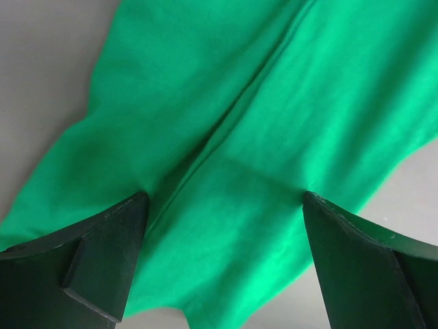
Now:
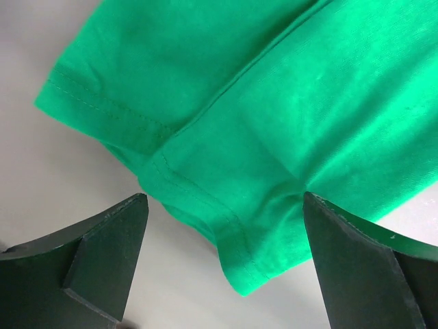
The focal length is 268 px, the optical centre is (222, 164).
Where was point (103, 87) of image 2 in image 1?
hidden
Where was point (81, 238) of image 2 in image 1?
on the gripper
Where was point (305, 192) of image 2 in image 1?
on the gripper
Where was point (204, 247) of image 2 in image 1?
[178, 315]
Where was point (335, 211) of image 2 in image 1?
on the gripper
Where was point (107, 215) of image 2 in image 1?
on the gripper
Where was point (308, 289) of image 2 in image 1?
[274, 315]
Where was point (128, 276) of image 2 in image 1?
on the gripper
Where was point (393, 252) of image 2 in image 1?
on the gripper
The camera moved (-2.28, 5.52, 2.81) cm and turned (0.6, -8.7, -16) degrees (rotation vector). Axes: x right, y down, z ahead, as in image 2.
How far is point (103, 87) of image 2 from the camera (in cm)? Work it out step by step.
In image 1: hidden, so can't triangulate
Estimated depth: about 12.9 cm
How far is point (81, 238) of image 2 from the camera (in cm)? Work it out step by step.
In image 1: it moves with the camera, so can't triangulate
Estimated depth: about 8.4 cm
